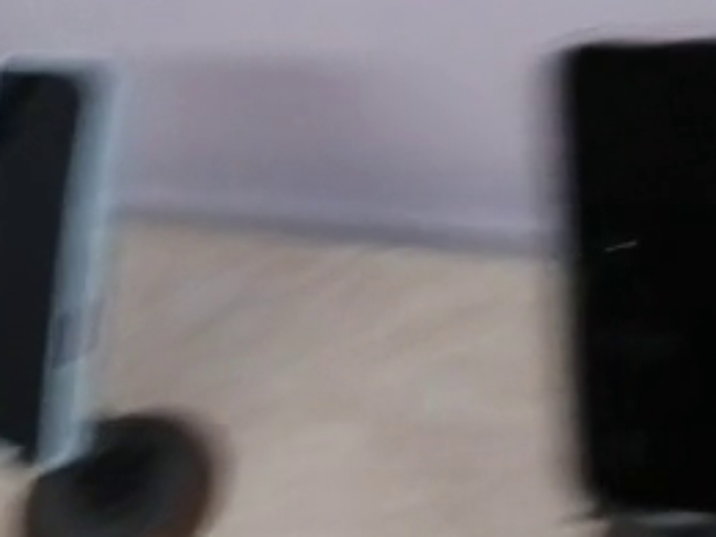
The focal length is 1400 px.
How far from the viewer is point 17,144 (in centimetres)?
52.0

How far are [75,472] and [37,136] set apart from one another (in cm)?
15.4

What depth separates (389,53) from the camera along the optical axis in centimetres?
61.3

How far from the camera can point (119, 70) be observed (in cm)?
69.1

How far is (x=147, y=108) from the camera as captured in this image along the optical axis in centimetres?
71.3

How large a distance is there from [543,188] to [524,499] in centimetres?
16.3

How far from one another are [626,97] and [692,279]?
2.19 inches

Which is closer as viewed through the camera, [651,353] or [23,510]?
[651,353]

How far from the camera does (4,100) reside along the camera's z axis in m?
0.526

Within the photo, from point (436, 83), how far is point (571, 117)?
217mm

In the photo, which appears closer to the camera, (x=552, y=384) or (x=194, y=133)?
(x=552, y=384)

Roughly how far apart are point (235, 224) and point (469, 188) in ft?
0.460

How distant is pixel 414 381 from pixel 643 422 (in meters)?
0.181

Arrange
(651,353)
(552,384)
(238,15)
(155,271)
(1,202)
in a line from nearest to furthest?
(651,353) → (1,202) → (552,384) → (238,15) → (155,271)

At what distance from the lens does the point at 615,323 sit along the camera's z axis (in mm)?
414

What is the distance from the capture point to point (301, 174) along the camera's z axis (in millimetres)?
695

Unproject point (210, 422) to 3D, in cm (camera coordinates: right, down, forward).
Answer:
(-6.4, 6.7, 60.6)

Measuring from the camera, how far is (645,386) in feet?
1.363

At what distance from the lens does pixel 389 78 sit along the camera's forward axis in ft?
2.044

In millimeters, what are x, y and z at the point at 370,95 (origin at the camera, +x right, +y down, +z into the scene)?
(6, -79, 637)

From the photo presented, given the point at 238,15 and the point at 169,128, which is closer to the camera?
the point at 238,15

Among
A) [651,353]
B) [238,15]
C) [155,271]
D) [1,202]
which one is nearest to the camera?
[651,353]

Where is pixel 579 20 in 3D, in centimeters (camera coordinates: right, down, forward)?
(8.9, -9.9, 55.5)
